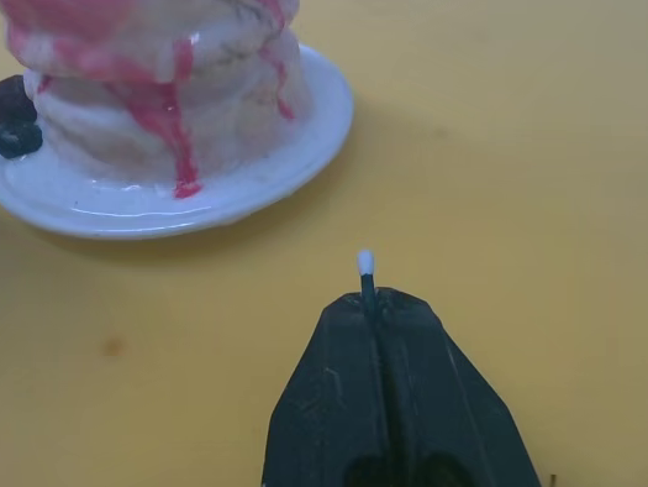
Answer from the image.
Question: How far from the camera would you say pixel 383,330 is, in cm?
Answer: It's about 8 cm away.

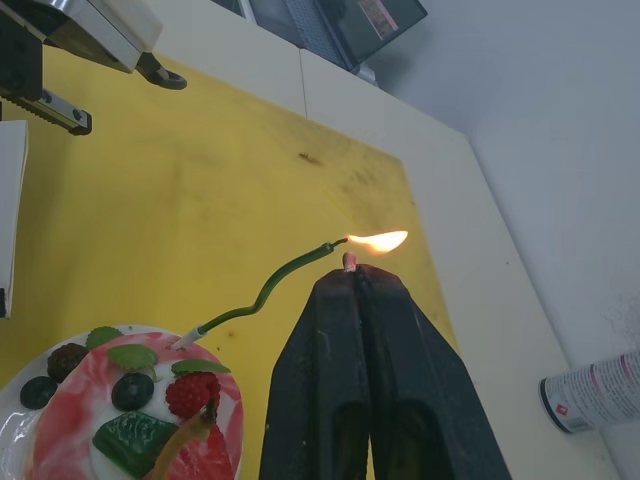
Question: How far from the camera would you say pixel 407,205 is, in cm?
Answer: It's about 51 cm away.

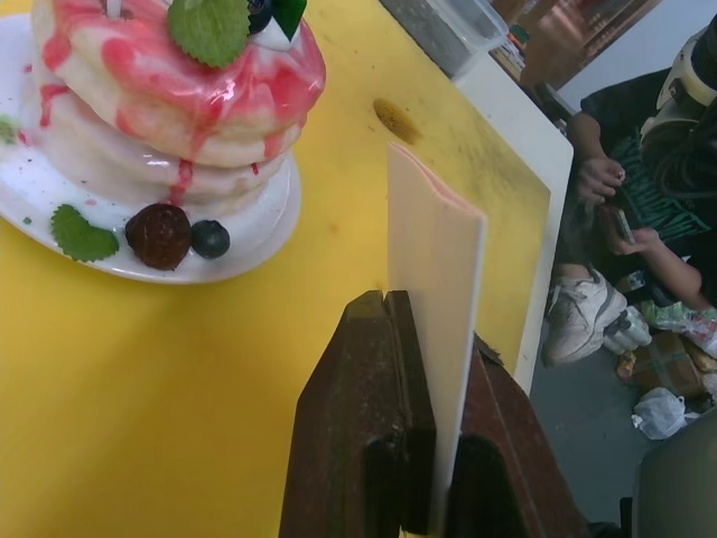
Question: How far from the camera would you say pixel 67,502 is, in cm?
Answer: It's about 10 cm away.

